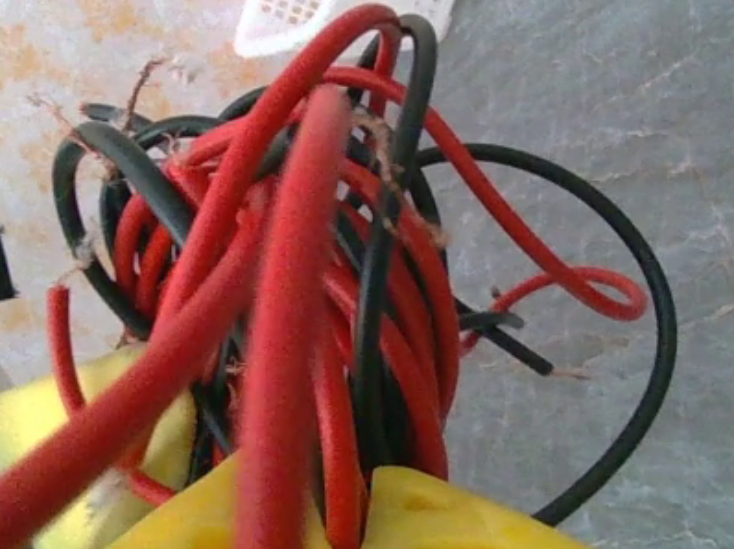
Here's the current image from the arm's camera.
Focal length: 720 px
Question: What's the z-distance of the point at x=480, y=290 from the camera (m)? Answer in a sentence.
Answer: Measured from the camera, the point at x=480, y=290 is 0.410 meters away.

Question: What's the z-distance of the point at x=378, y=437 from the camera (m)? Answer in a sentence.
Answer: Measured from the camera, the point at x=378, y=437 is 0.093 meters away.

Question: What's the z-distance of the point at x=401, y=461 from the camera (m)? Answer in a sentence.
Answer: Measured from the camera, the point at x=401, y=461 is 0.099 meters away.

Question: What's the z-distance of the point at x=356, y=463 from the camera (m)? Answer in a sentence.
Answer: Measured from the camera, the point at x=356, y=463 is 0.084 meters away.

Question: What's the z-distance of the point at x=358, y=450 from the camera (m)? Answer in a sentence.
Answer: Measured from the camera, the point at x=358, y=450 is 0.091 meters away.

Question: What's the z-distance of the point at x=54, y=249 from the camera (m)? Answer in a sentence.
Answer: Measured from the camera, the point at x=54, y=249 is 0.643 meters away.

